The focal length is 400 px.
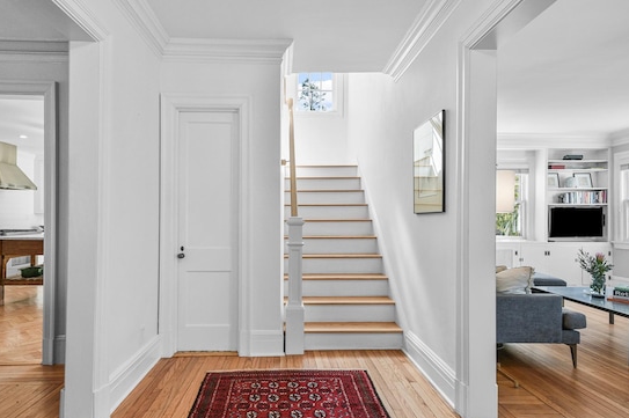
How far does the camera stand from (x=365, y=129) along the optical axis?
540 centimetres

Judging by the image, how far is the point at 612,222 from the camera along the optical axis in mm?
7356

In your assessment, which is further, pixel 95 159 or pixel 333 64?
pixel 333 64

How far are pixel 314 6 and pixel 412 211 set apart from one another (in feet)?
5.74

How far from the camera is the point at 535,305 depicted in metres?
3.15

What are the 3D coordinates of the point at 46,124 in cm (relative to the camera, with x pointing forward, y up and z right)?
(322, 69, -220)

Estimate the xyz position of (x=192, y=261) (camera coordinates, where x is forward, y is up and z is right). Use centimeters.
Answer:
(339, -45, -104)

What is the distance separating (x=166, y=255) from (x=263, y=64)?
181cm

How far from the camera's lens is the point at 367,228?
16.1ft

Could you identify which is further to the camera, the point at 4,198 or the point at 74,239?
the point at 4,198

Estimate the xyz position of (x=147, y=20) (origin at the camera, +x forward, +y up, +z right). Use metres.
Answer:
(2.85, 1.34, -1.19)

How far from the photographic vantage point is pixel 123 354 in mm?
2542

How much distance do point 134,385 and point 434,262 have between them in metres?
2.27

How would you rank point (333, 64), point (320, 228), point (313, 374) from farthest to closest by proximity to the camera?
point (320, 228), point (333, 64), point (313, 374)

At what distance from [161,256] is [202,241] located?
352 mm

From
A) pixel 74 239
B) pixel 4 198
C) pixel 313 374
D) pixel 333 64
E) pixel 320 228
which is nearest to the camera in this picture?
pixel 74 239

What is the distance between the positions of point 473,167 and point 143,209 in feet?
7.44

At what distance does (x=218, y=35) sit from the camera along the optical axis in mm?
3248

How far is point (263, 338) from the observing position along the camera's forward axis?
10.9 feet

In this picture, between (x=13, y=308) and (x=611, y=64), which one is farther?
(x=13, y=308)

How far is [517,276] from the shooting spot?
3.24 metres

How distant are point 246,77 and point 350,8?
1.04 meters

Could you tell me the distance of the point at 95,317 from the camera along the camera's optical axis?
217cm
